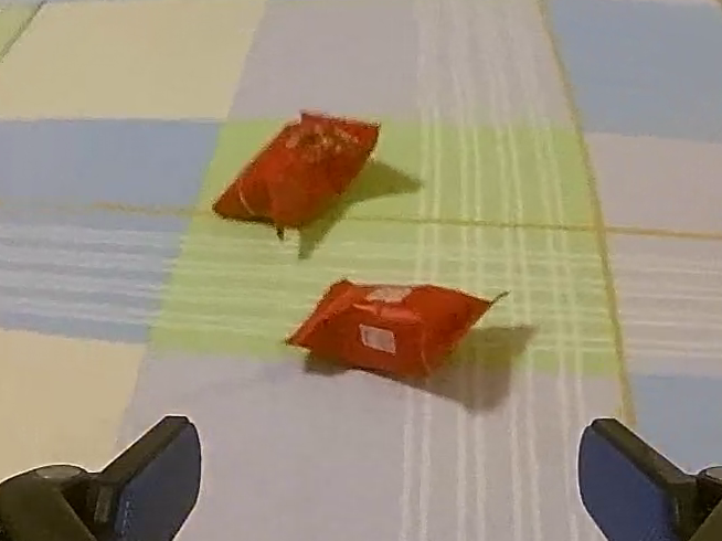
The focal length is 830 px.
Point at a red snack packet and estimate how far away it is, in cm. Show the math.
Position in the image: (394, 330)
Opposite edges: (379, 371), (400, 286)
Span in pixels = √((400 − 379)² + (371 − 286)²) = 88 px
Physical span ≈ 3.0 cm
Distance = focal length × physical span / span in pixels = 830 × 3.0 / 88 = 28.3 cm
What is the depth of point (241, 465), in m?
0.265
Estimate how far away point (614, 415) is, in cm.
27.4
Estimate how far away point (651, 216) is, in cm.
35.1
